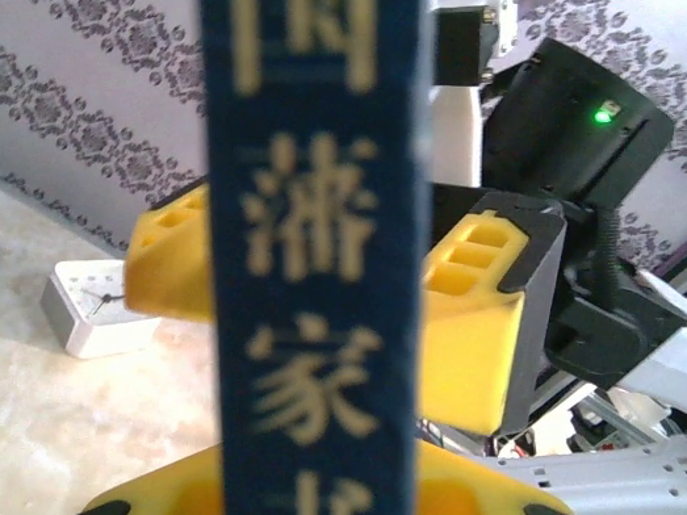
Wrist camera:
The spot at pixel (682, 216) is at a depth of 597 millimeters.
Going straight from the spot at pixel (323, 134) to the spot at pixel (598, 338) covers 264 millimeters.
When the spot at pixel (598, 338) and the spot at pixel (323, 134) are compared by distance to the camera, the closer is the spot at pixel (323, 134).
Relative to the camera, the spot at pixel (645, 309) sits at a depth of 274 millimeters.
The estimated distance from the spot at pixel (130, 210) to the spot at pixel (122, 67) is 171 millimeters.
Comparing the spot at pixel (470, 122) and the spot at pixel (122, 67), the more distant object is the spot at pixel (122, 67).
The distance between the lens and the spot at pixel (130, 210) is 634 millimeters.
